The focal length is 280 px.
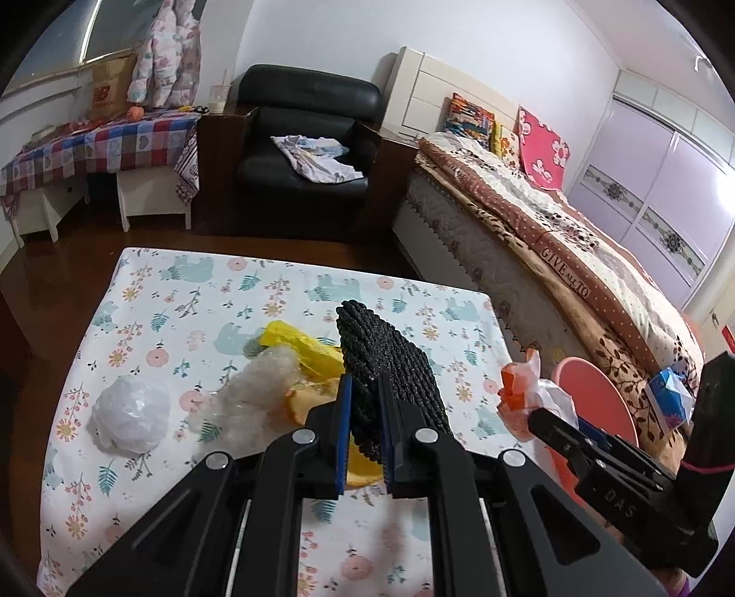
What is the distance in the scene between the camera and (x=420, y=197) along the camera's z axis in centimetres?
113.1

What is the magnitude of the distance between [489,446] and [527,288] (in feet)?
1.87

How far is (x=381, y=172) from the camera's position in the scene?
1096 mm

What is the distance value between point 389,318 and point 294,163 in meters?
0.94

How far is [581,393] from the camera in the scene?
0.35 metres

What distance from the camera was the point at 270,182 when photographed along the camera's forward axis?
0.96 m

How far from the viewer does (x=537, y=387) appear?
165 mm

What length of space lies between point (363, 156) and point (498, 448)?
1.26 meters

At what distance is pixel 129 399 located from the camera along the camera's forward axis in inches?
5.16

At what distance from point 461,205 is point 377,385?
0.93 m

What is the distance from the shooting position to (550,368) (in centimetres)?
60.0

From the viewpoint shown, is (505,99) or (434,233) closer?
(434,233)

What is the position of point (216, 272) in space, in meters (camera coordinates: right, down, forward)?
(-0.171, -0.045, 0.290)

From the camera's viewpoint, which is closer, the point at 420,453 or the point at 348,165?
the point at 420,453

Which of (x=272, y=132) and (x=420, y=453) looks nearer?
(x=420, y=453)

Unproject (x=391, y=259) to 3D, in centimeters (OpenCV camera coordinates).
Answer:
(12.4, -25.2, 134.4)

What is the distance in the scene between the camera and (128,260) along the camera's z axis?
0.827 feet
